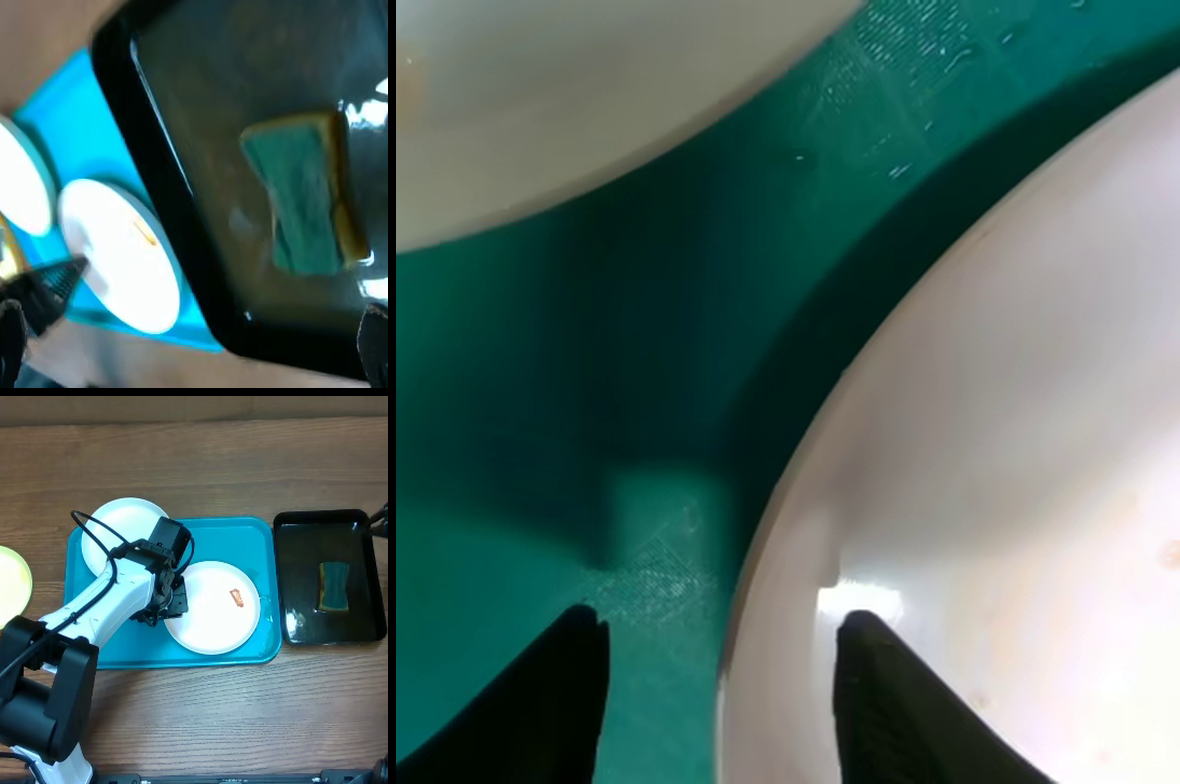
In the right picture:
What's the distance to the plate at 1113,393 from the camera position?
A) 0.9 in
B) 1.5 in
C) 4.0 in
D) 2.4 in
C)

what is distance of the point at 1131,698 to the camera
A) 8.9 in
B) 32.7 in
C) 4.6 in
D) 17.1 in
C)

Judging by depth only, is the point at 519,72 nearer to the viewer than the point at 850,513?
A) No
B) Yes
B)

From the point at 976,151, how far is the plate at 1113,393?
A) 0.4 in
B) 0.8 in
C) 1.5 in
C)

